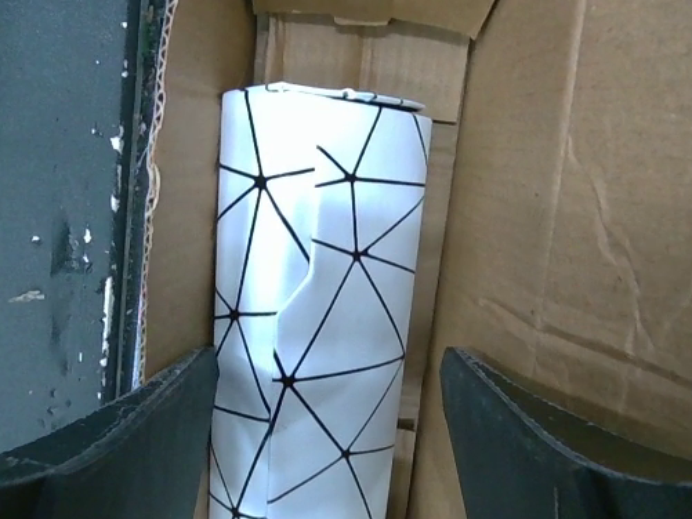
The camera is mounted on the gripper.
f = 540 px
Input: Looking at this photo, what's the depth of the spot at pixel 437,338 (mm)?
Output: It's roughly 187 millimeters from the lens.
Input: Estimate the true distance between the spot at pixel 479,26 and the spot at pixel 129,334. [mm]
Output: They're about 149 millimeters apart.
Input: Which has the larger distance to the camera, the spot at pixel 304,518 or the spot at pixel 129,334?
Output: That would be the spot at pixel 129,334.
Input: Find the real distance, not the image one, between the spot at pixel 304,518 and the spot at pixel 437,338. [mm]
Output: roughly 73 millimeters
Input: If you measured straight from the spot at pixel 625,347 to the spot at pixel 377,442 with a ruler, what would you get (mm)?
Output: About 83 millimeters.
Input: Depth estimate for the spot at pixel 377,442, please. [mm]
Output: Looks like 160 millimeters.
Input: Between the spot at pixel 479,26 and the spot at pixel 187,283, what's closest to the camera?
Output: It looks like the spot at pixel 187,283 is nearer.
